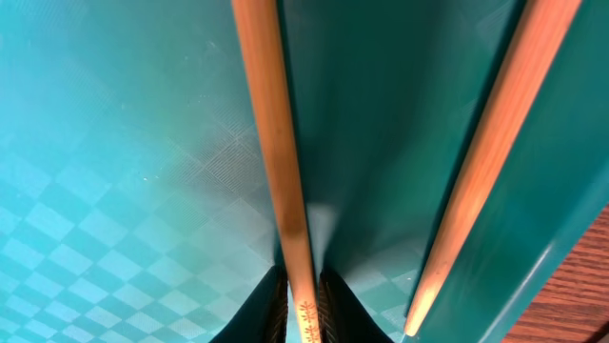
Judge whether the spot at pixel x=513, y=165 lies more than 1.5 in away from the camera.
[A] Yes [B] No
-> A
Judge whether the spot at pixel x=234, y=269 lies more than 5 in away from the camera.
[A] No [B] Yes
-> A
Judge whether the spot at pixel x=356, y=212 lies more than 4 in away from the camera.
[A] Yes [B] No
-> B
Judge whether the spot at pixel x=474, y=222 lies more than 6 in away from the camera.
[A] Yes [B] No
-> B
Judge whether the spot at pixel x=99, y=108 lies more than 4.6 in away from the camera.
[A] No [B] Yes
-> A
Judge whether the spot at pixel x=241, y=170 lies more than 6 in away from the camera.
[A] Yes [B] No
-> B
